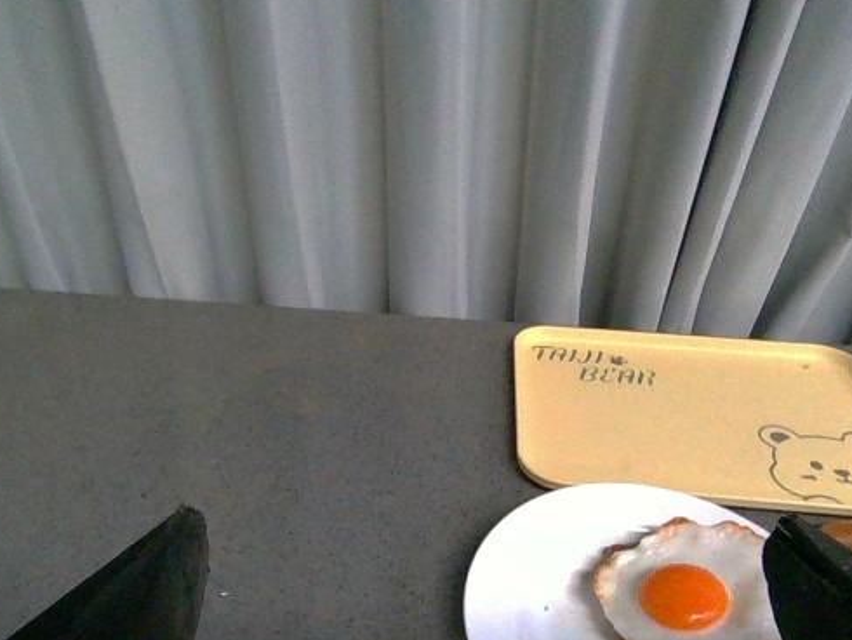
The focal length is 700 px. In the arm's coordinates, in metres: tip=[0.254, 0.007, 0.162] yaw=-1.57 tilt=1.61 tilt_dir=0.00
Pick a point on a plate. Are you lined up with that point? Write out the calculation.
Plate: pixel (532, 611)
Spot straight below the gripper: below the image
Gap right in the image: about 0.062 m
Gap up in the image: about 0.199 m
Image right, in the arm's axes = (cos(yaw), sin(yaw)) = (cos(-1.57), sin(-1.57)) = (0.001, -1.000)
Image up, in the arm's axes = (-sin(yaw), cos(yaw)) = (1.000, 0.001)
Move = gap right * image right + gap up * image up = 0.062 * (0.001, -1.000) + 0.199 * (1.000, 0.001) = (0.199, -0.062) m
New position = tip + move = (0.254, 0.007) + (0.199, -0.062) = (0.453, -0.055) m
Length of the move = sqrt(0.199^2 + (-0.062)^2) = 0.208 m
Lined up (within 0.02 m)? 0.208 >= 0.02, so no
